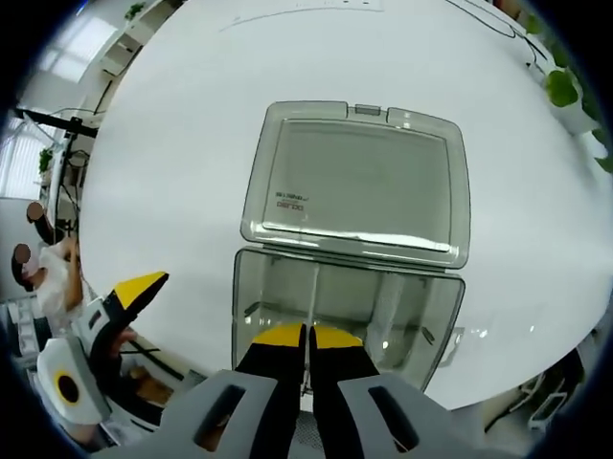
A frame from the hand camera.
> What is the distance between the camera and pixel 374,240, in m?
0.138 m
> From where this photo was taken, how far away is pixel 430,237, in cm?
13.0 cm
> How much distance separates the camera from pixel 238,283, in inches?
7.4 in
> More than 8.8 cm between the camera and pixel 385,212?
Yes
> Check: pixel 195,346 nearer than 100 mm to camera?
No
